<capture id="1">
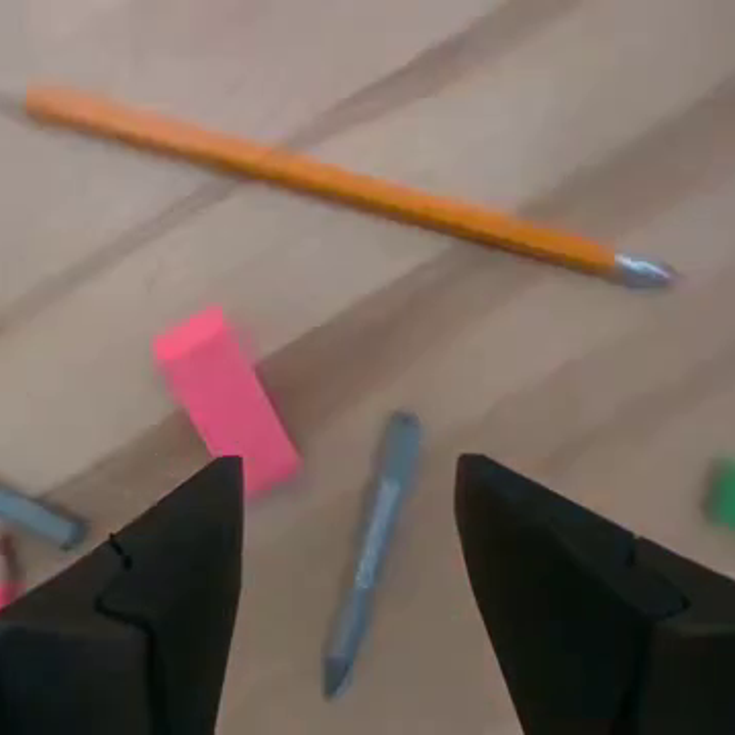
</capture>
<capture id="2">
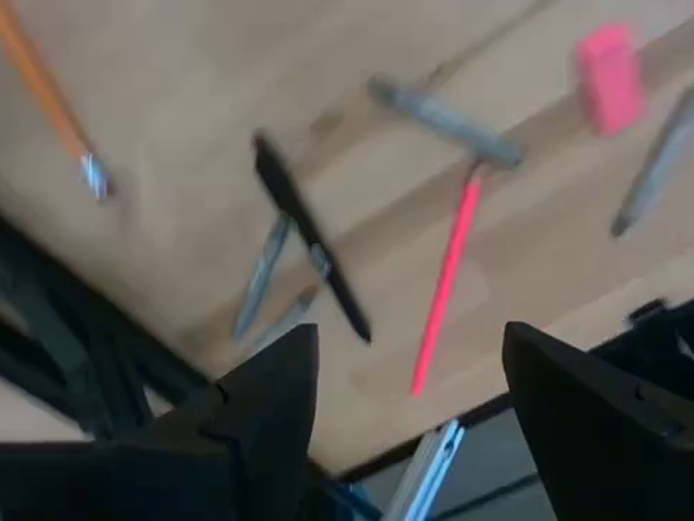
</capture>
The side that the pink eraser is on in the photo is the right.
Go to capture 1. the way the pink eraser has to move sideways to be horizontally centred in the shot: right.
